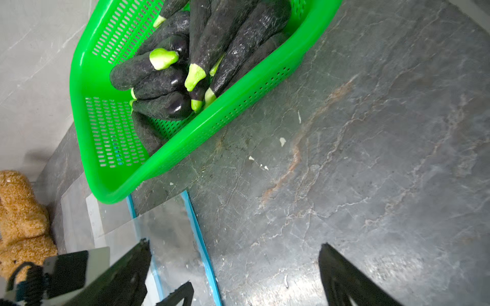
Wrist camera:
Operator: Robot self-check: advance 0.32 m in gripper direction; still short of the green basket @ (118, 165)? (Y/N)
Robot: N
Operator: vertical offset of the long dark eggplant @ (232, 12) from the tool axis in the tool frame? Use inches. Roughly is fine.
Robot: 5 in up
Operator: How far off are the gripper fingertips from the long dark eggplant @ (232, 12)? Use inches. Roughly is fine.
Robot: 9 in
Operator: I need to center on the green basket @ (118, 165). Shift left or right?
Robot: Left
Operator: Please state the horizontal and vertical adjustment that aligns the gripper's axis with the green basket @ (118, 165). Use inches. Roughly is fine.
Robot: 8 in left, 2 in down
